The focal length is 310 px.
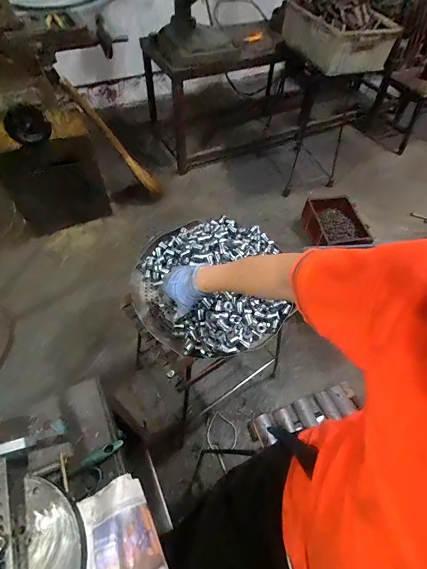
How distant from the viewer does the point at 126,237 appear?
6.016ft

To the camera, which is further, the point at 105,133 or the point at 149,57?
the point at 149,57

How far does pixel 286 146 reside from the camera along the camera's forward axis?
6.762 feet

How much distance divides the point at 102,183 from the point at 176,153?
63.6cm

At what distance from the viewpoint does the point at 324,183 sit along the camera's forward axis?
2.092 metres

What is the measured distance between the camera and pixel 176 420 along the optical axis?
3.955 feet

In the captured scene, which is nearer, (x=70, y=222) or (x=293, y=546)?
(x=293, y=546)

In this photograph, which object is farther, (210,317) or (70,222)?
(70,222)

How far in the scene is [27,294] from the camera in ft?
4.323

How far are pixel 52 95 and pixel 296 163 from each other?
1461 mm

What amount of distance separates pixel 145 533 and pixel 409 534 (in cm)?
39.2

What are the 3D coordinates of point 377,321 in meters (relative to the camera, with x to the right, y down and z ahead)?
(0.132, 0.030, 0.247)

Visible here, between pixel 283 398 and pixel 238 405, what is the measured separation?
0.642 ft

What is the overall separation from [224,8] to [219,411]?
7.404 feet

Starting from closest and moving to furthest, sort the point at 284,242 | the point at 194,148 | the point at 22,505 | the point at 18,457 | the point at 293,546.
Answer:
the point at 22,505 → the point at 293,546 → the point at 18,457 → the point at 284,242 → the point at 194,148

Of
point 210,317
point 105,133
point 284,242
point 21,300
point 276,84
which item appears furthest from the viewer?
point 276,84

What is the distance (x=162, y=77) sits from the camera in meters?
1.915

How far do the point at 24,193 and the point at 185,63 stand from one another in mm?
1181

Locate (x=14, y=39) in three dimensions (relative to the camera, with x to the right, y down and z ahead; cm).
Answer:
(-71.8, -88.6, 111.4)

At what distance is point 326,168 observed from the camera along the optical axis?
77.75 inches

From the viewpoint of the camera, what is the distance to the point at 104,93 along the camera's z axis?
7.635ft

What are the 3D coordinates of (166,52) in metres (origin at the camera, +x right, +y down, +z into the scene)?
(-0.268, -1.335, 1.776)

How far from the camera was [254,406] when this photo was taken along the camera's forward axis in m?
1.252
